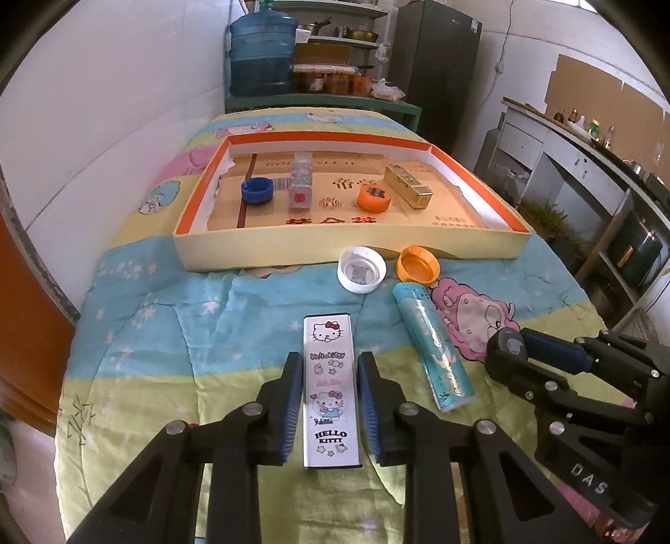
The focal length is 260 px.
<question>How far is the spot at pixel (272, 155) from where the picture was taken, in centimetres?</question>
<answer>about 31.5cm</answer>
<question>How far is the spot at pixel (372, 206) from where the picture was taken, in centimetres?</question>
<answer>about 22.7cm</answer>
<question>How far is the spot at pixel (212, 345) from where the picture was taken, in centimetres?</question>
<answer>about 12.5cm</answer>
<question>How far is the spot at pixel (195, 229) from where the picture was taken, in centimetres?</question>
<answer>about 17.5cm</answer>
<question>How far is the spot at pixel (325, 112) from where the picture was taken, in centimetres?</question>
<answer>about 59.5cm</answer>
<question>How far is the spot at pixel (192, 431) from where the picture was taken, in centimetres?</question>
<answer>about 6.2cm</answer>
